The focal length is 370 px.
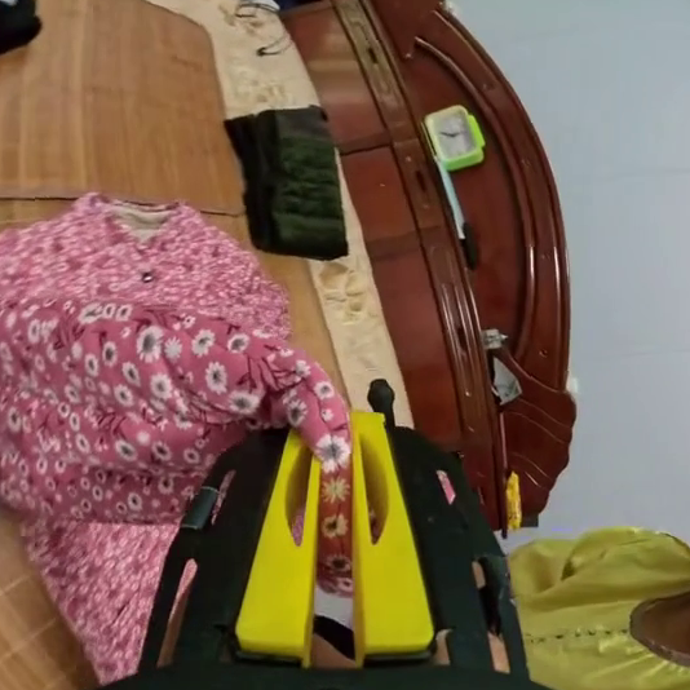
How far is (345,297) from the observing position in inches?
40.65

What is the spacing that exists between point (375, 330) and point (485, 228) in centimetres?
52.9

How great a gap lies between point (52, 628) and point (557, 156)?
1.808 metres

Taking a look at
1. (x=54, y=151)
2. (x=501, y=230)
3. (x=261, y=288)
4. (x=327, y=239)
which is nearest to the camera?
(x=54, y=151)

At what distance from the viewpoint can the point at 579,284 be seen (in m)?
1.202

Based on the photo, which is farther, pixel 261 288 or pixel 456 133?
pixel 456 133

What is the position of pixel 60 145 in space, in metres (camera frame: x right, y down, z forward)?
(-0.416, -0.331, 0.416)

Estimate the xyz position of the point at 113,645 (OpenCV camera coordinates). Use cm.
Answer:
(-28.3, 34.5, 27.9)

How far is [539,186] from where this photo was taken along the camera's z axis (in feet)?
3.510

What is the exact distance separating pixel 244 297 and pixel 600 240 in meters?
1.272

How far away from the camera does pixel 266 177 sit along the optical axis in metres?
0.779

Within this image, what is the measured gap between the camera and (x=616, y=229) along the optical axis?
1.138m

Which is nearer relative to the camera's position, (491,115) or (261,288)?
(261,288)

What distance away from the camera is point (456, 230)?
107.2cm

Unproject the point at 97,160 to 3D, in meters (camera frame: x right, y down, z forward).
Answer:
(-0.382, -0.316, 0.475)

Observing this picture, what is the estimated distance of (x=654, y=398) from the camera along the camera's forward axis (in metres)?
1.140

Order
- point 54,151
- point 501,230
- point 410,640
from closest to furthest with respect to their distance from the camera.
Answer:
point 410,640
point 54,151
point 501,230

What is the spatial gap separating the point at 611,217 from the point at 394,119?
84.9cm

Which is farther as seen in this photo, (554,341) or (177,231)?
(554,341)

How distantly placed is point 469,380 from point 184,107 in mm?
1039

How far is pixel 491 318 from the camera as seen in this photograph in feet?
3.898

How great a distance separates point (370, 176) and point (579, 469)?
1.338 m

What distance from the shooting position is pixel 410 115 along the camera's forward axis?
106.5 cm
